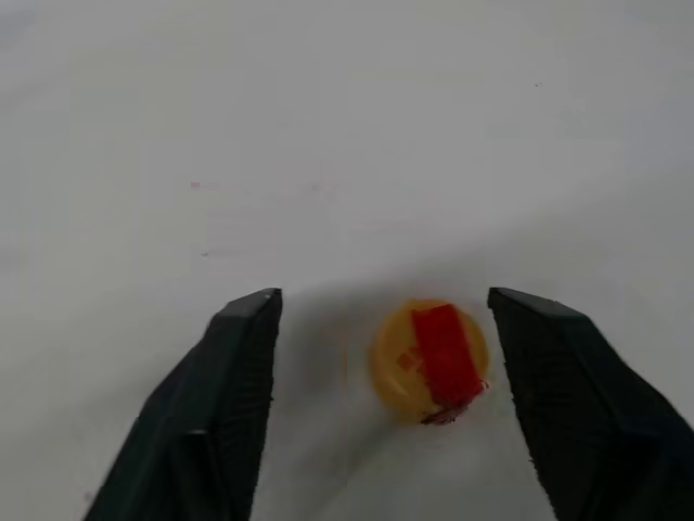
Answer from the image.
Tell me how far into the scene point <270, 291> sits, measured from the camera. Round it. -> 9 cm
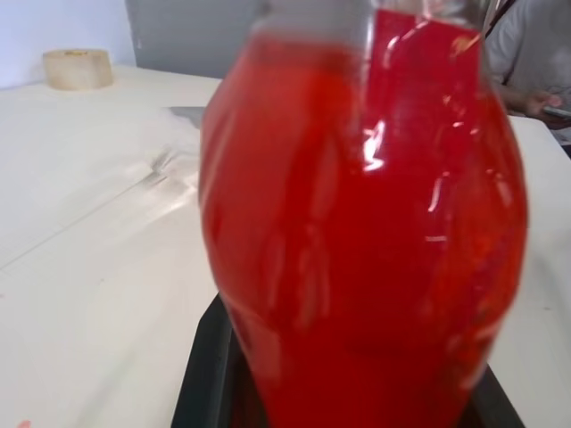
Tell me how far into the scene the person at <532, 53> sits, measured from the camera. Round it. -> 92 cm
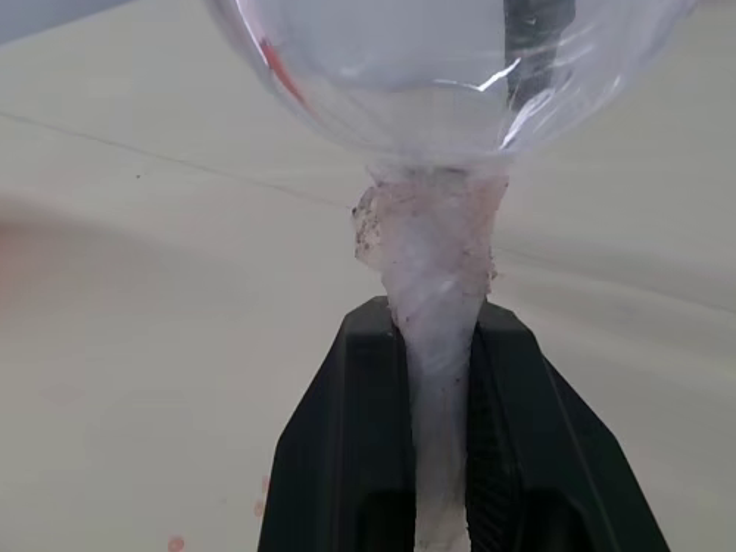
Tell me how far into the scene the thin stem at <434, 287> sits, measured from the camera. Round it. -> 7 cm
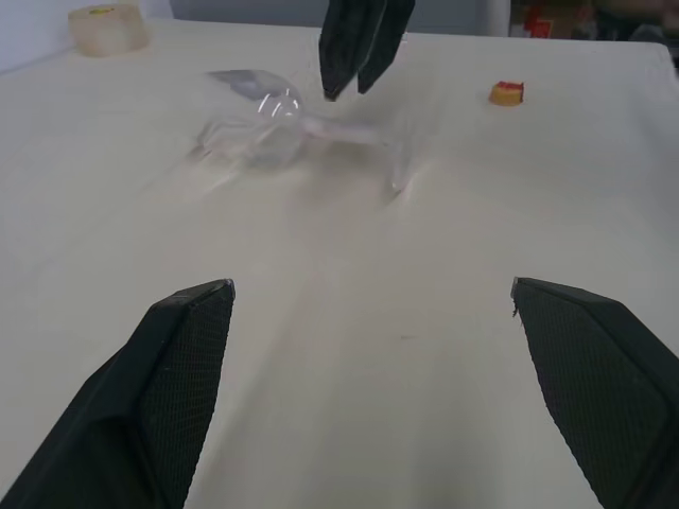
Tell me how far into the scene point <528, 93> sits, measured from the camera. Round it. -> 39 cm
